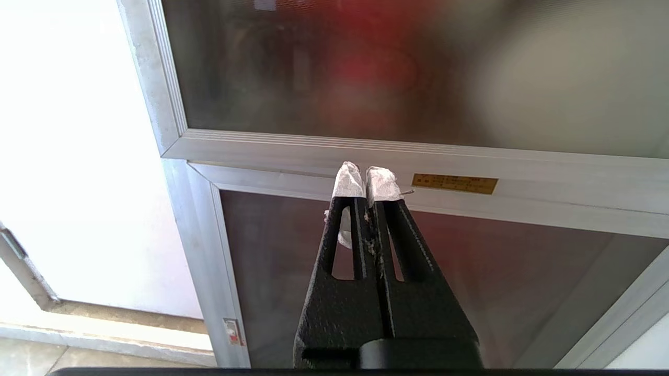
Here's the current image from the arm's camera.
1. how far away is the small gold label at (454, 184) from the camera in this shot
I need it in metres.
0.364m
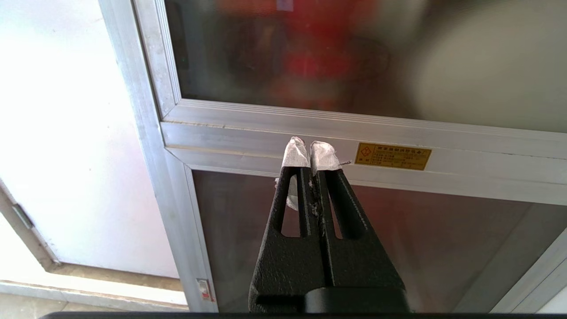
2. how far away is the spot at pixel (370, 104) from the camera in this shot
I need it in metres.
0.340m
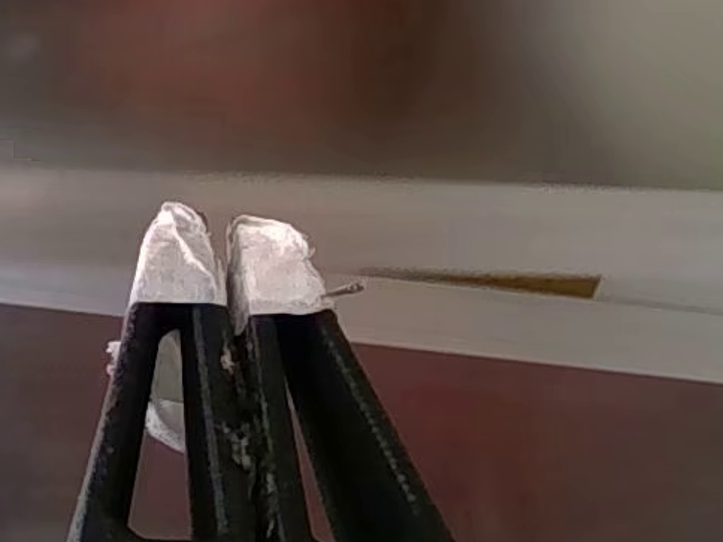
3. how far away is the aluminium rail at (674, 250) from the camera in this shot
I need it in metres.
0.395m
